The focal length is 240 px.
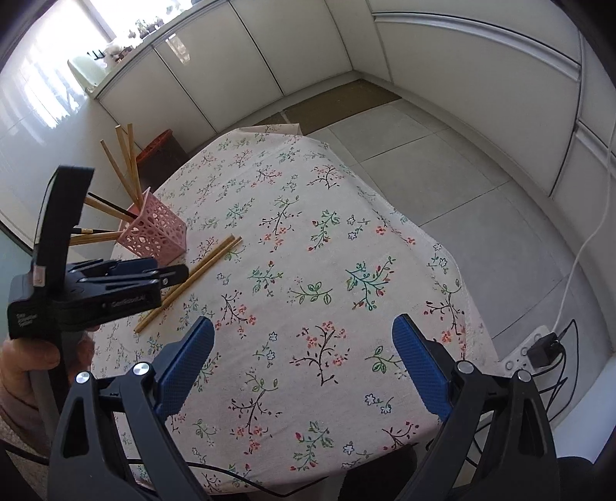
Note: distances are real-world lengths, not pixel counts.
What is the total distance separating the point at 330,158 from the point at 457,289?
0.862 feet

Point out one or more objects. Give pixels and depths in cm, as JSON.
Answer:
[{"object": "red-lined bin", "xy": [158, 148], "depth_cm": 80.1}, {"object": "holder", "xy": [154, 233], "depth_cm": 29.7}]

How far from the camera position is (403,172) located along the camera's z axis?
1.946 feet

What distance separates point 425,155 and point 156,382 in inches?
29.60

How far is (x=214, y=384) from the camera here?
0.21 m

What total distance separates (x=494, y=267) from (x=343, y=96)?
101.5 centimetres

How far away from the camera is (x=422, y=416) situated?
0.13m

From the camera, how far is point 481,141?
48.3cm

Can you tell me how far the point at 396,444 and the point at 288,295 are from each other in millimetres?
173

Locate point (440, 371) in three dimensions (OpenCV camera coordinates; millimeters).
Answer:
(49, 42, 68)

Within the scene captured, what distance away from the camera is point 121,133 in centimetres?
21.0

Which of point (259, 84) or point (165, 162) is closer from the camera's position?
point (165, 162)

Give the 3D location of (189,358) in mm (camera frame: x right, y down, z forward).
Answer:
(-47, 43, 83)

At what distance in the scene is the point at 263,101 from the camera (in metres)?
1.02

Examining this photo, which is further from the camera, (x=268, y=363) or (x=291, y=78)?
(x=291, y=78)

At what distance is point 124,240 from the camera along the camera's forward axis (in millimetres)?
281

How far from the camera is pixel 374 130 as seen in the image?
73.8cm

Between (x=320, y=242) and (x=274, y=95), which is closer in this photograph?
(x=320, y=242)
